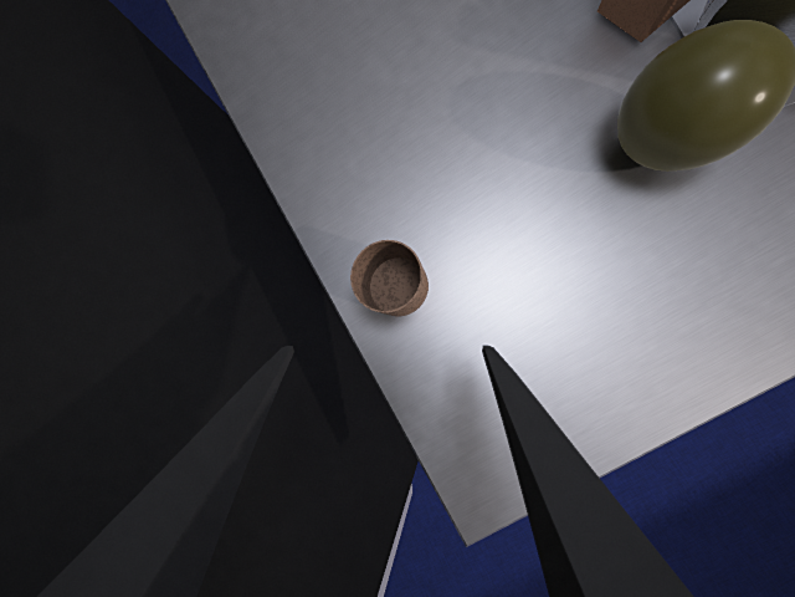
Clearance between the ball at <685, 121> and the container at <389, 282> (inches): 5.4
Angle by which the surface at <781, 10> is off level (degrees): 90
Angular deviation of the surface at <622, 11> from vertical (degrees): 0
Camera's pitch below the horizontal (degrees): 77
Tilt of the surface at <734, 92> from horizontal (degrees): 35
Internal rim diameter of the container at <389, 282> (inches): 1.7
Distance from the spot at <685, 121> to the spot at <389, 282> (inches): 7.1
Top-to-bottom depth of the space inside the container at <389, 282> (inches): 1.5
